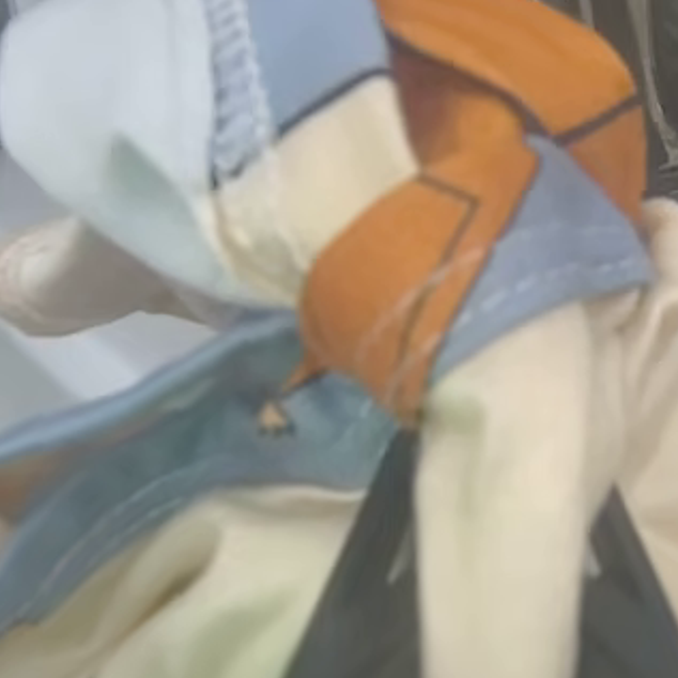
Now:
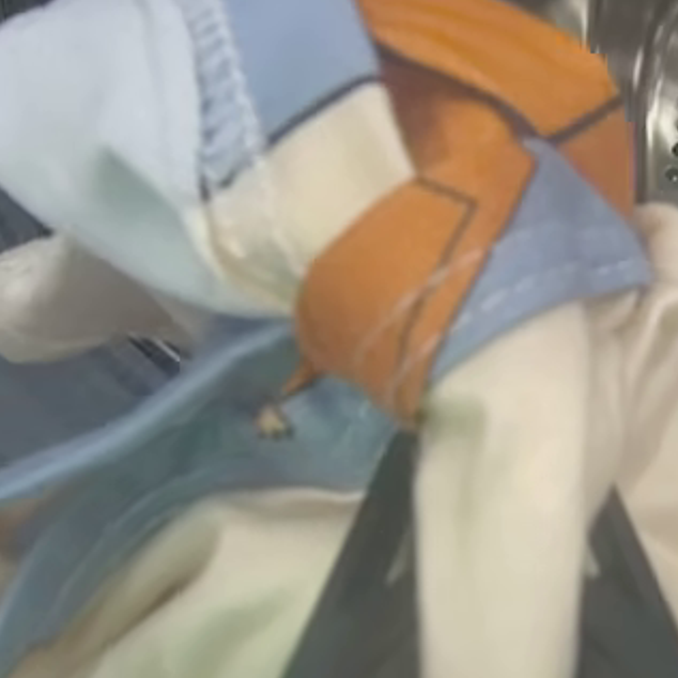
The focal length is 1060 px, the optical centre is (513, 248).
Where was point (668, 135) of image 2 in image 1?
out of view
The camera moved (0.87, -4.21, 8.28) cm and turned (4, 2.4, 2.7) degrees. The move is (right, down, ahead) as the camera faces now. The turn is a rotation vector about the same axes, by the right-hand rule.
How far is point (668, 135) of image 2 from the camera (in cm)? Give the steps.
Same point in image 1: out of view, so can't triangulate
Estimated depth ≈ 55.2 cm
